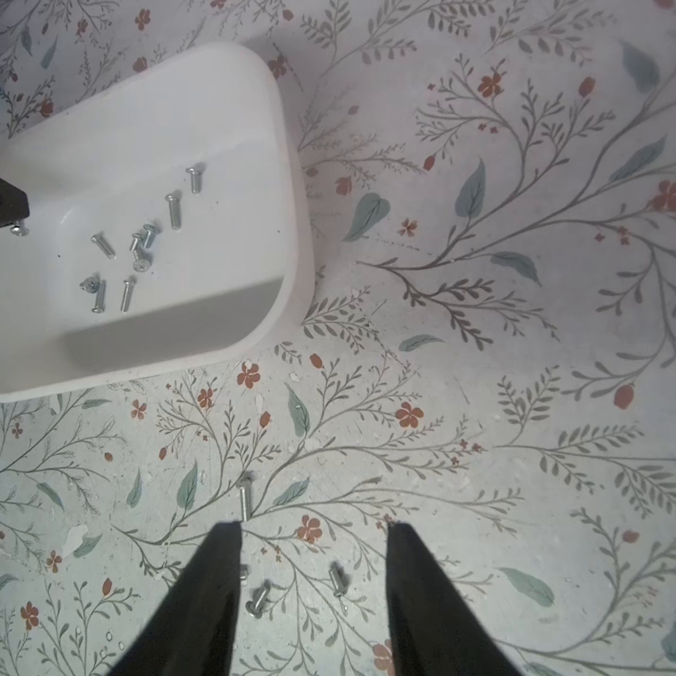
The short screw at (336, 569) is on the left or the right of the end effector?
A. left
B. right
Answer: B.
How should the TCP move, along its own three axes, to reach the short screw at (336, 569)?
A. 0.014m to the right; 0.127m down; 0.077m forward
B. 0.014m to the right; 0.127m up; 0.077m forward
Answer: A.
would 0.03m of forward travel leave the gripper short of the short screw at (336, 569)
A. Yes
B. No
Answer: A.
